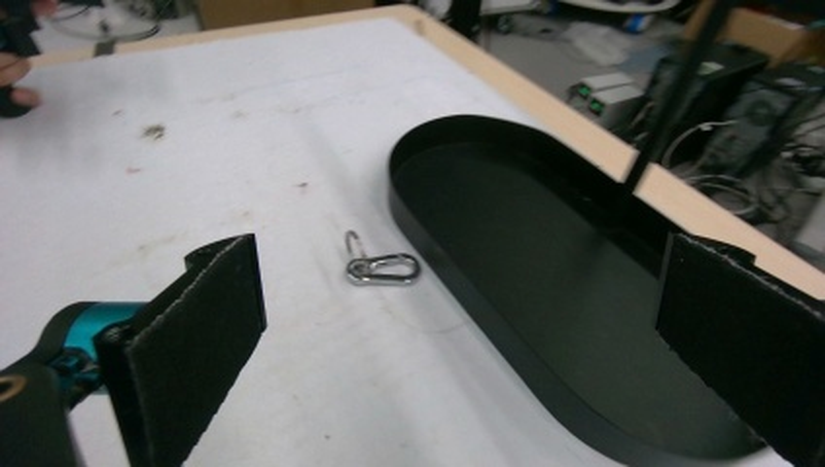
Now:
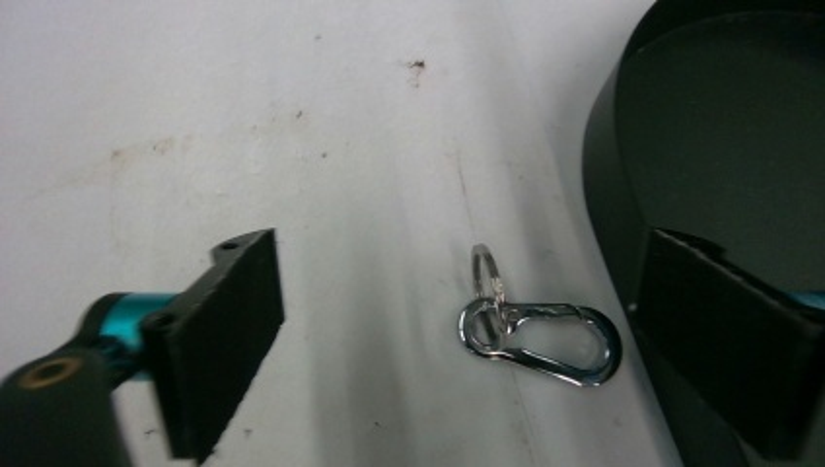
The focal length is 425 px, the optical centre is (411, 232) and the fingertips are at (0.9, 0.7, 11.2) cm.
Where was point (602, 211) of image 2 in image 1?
[402, 222]
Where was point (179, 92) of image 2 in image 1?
[175, 214]
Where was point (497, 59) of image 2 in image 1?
[340, 177]
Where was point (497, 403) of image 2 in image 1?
[372, 300]
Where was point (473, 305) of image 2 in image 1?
[350, 263]
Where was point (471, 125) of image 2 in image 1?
[334, 203]
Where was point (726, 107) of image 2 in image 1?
[445, 178]
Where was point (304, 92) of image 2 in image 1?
[247, 204]
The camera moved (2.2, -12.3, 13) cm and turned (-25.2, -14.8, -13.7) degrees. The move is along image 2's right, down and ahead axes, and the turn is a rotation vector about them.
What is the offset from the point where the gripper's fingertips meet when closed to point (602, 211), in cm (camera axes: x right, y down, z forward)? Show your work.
Match in image 1: (402, 222)
Lens distortion: small
Without the rotation = (402, 222) rotated by (25.2, 14.8, 13.7) degrees = (548, 29)
Shift in y = 29 − 211 = -182 px
Pixels from centre = 29 − 232 = -203 px
Depth = (focal length × move down − pixels from centre × move ahead) ÷ shift = (425 × (-12.3) − (-203) × 13) ÷ (-182) = (-5227.5 − (-2639)) ÷ (-182) = -2588.5 ÷ (-182) = 14.2 cm
Right of the camera = (x − centre x) × depth ÷ focal length = (602 − 411) × 14.2 ÷ 425 = 6.4 cm
Down from the camera = (y − centre y) × depth ÷ focal length = (211 − 232) × 14.2 ÷ 425 = -0.7 cm
Offset = (right, down, depth) − fingertips = (6.4, -0.7, 14.2) − (0.9, 0.7, 11.2) = (5.5, -1.4, 3.0) cm
Between the fingers? no
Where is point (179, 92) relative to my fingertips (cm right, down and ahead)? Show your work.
Match in image 1: (175, 214)
Lens distortion: small
Without the rotation = (175, 214) rotated by (25.2, 14.8, 13.7) degrees = (314, -25)
Shift in x = 314 − 179 = 135 px
Pixels from centre = 314 − 411 = -97 px
Depth = (focal length × move right − pixels from centre × move ahead) ÷ shift = (425 × 2.2 − (-97) × 13) ÷ 135 = (935 − (-1261)) ÷ 135 = 2196 ÷ 135 = 16.3 cm
Right of the camera = (x − centre x) × depth ÷ focal length = (179 − 411) × 16.3 ÷ 425 = -8.9 cm
Down from the camera = (y − centre y) × depth ÷ focal length = (92 − 232) × 16.3 ÷ 425 = -5.4 cm
Offset = (right, down, depth) − fingertips = (-8.9, -5.4, 16.3) − (0.9, 0.7, 11.2) = (-9.8, -6.1, 5.1) cm
Between the fingers? no
